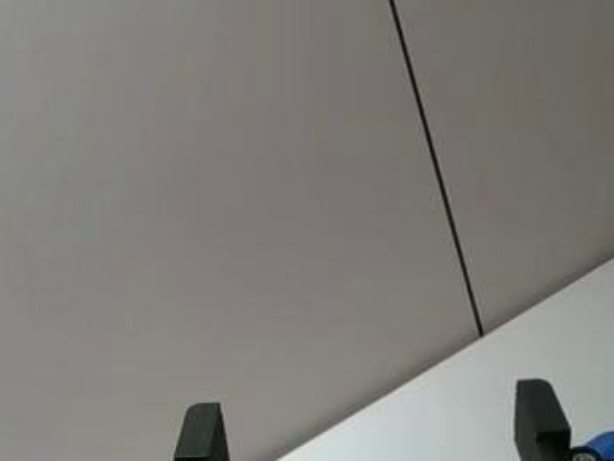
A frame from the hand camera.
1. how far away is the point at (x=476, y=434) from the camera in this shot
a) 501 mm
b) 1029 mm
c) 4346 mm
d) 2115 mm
a) 501 mm
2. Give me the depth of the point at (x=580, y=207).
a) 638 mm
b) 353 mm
a) 638 mm
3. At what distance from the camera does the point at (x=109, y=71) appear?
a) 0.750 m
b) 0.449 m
b) 0.449 m
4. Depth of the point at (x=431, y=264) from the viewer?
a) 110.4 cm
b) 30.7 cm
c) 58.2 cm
c) 58.2 cm
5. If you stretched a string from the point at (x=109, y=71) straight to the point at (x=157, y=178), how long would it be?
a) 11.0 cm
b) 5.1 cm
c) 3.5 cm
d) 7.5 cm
d) 7.5 cm
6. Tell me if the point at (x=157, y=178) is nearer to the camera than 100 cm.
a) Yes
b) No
a) Yes
